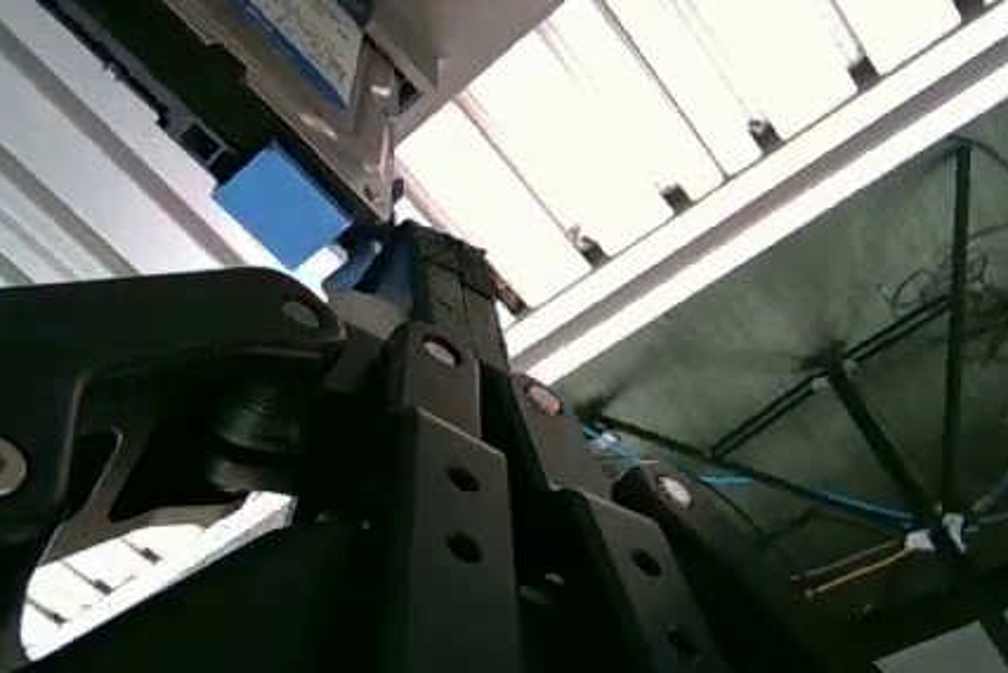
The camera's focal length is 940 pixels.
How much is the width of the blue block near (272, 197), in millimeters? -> 25 millimeters.
